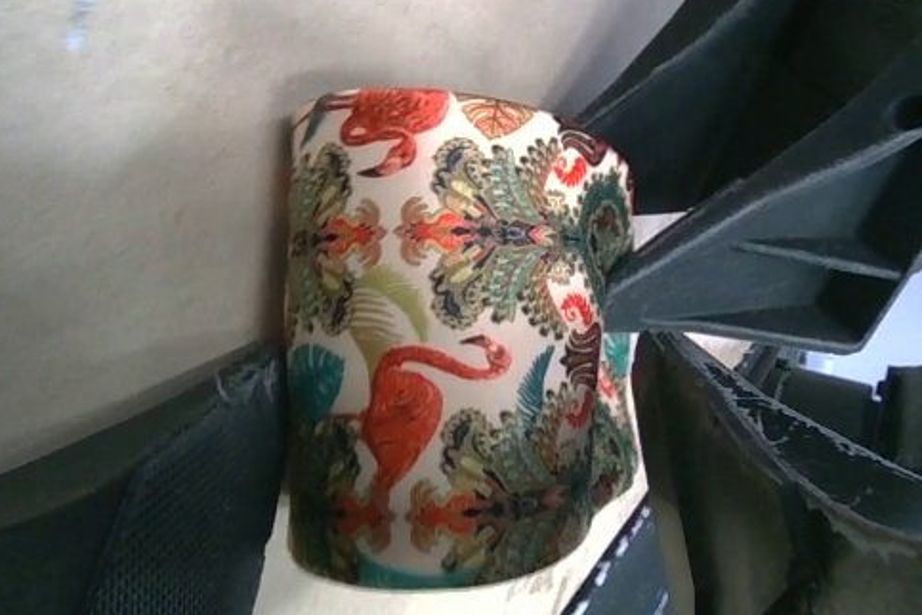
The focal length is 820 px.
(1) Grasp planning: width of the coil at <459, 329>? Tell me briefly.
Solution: Around 53 mm, I'd say.
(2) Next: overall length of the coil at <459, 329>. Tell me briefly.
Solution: About 77 mm, I think.
